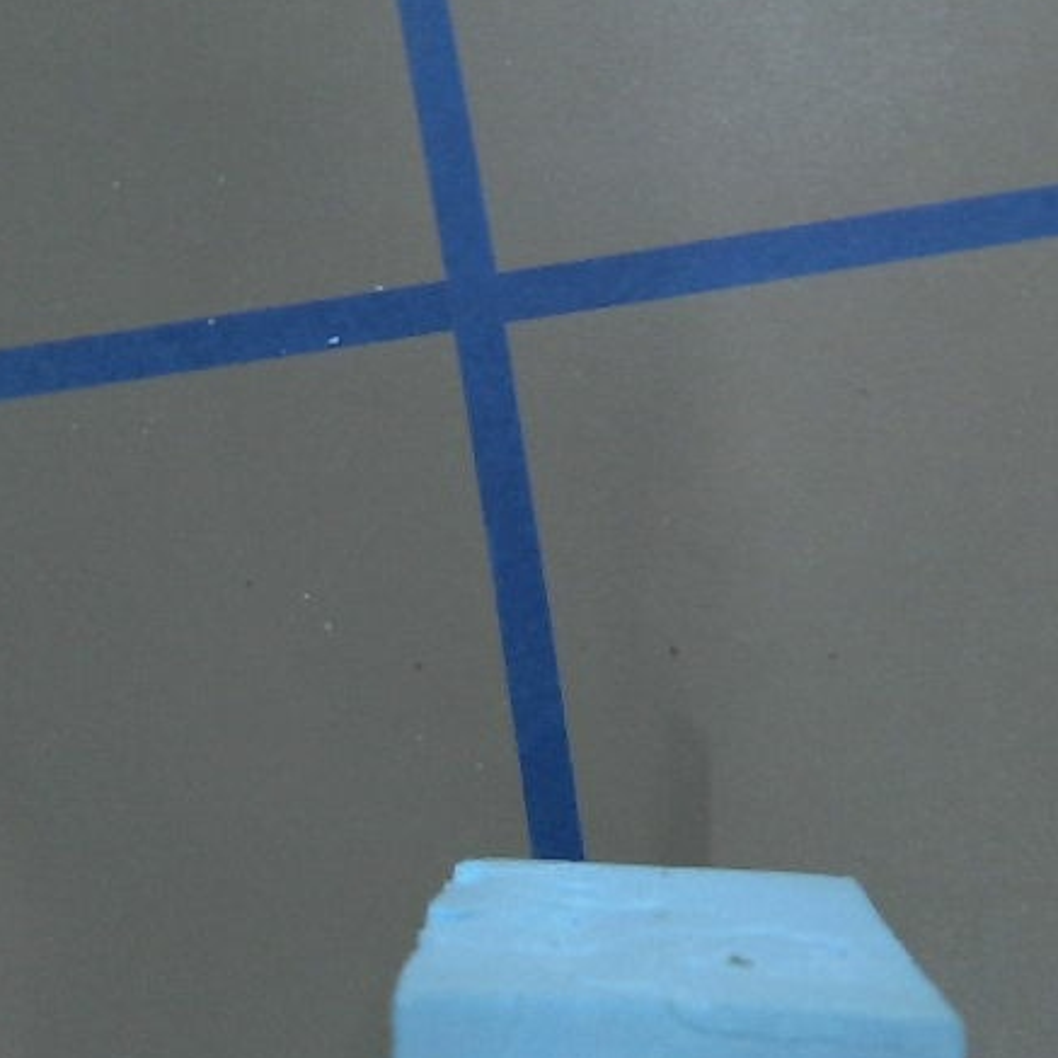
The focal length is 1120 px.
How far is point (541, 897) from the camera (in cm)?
13.1
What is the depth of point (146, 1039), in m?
0.22
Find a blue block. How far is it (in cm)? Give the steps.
Pixel: (570, 996)
Endpoints: (395, 995), (940, 995)
Span in the image = 940 - 395 = 545 px
True span ~ 5.4 cm
Depth = focal length * true span / span in the image = 1120 * 5.4 / 545 = 11.1 cm
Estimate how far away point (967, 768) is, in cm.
21.4
